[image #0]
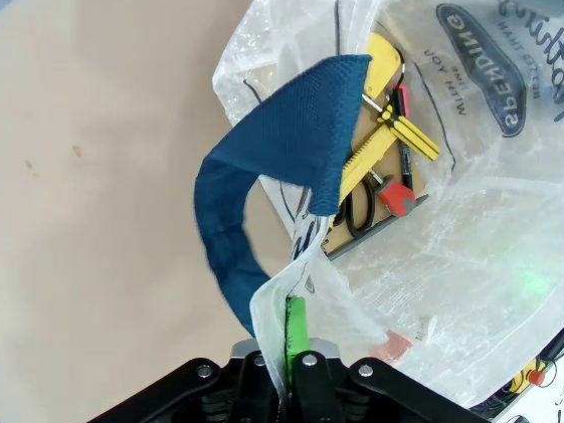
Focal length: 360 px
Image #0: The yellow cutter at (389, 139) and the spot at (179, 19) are 0.246 metres apart.
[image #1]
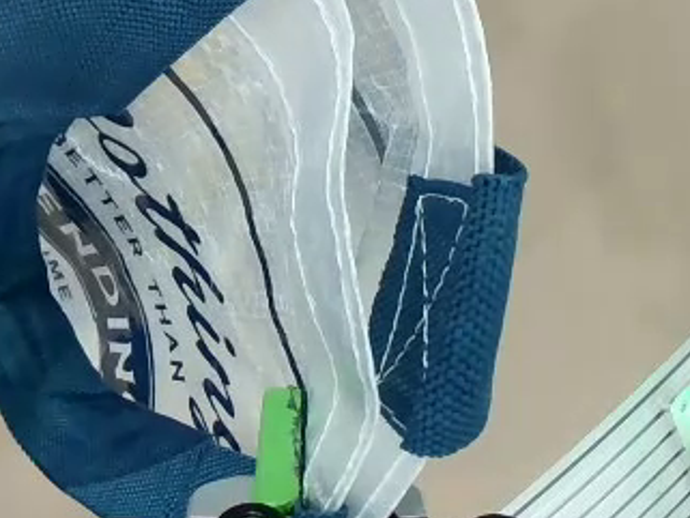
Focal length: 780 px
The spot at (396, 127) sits 0.109 metres from the camera.
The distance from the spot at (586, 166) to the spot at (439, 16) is 0.369 metres.
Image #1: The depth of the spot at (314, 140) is 0.112 metres.
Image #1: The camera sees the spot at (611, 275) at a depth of 0.463 metres.
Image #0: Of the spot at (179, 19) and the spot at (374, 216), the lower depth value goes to the spot at (179, 19).
